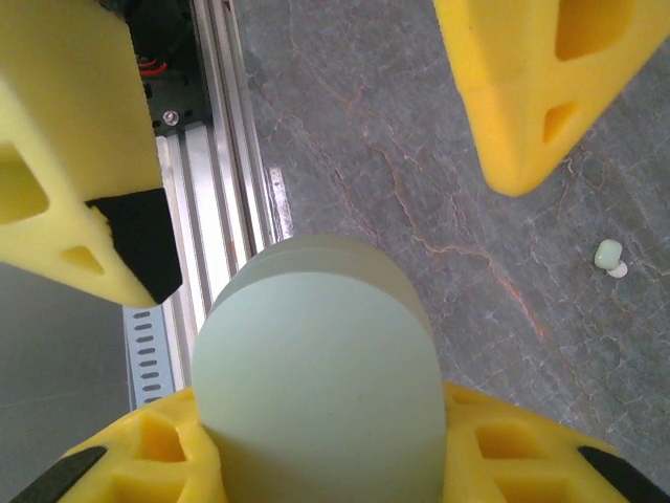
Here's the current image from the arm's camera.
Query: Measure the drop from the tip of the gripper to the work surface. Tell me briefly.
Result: The drop is 240 mm.
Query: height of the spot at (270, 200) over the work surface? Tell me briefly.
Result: It's 0 mm up.
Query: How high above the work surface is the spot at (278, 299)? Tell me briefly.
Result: Its height is 277 mm.
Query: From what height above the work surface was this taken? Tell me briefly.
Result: The camera is at 334 mm.
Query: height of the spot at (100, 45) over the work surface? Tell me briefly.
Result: Its height is 277 mm.
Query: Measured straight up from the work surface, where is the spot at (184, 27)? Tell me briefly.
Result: Its height is 17 mm.
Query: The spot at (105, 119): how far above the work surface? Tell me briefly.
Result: Its height is 277 mm.
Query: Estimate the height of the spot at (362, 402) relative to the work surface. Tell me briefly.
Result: Its height is 270 mm.
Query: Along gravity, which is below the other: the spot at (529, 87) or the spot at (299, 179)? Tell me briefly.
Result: The spot at (299, 179) is lower.
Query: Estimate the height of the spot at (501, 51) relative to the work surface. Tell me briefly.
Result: It's 272 mm up.
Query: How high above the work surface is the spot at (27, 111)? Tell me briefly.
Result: It's 293 mm up.
